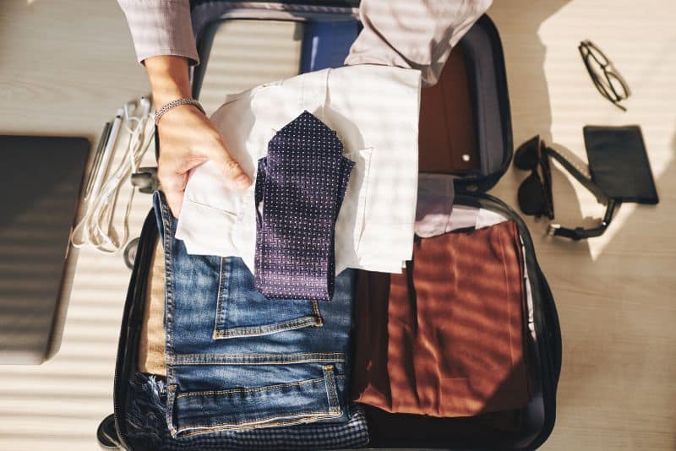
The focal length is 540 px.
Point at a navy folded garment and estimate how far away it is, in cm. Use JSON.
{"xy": [298, 209], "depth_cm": 60.8}
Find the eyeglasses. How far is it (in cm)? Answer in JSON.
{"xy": [536, 179], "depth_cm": 78.7}
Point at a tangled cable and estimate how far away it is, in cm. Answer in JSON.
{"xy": [112, 185], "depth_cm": 78.0}
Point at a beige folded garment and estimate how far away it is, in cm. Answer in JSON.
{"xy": [154, 319], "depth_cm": 66.5}
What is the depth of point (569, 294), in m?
0.763
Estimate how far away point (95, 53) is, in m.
0.848
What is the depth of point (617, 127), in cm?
83.6
